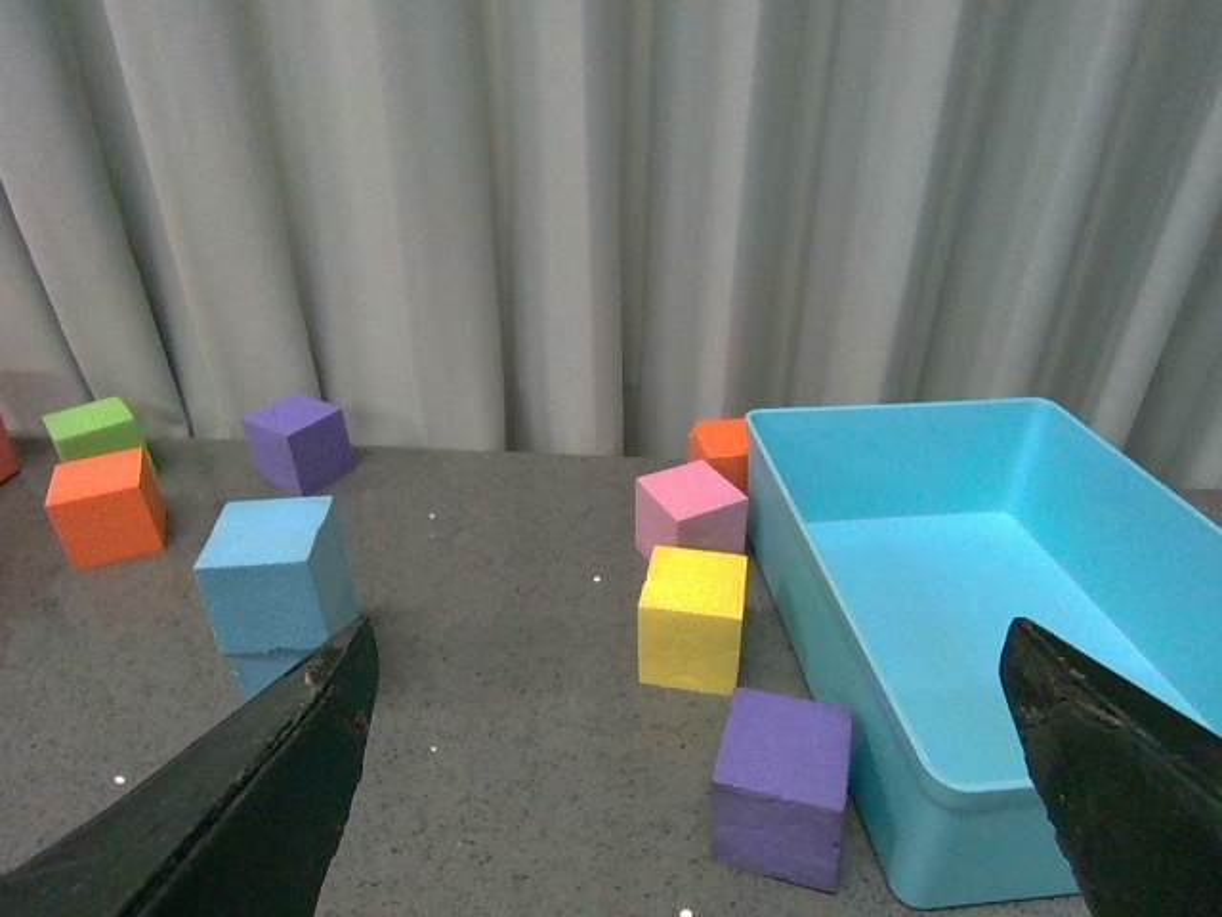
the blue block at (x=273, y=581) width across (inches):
3.0
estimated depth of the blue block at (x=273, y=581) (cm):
38.7
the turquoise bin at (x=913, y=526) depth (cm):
60.2
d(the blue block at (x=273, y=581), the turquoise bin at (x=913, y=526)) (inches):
18.3
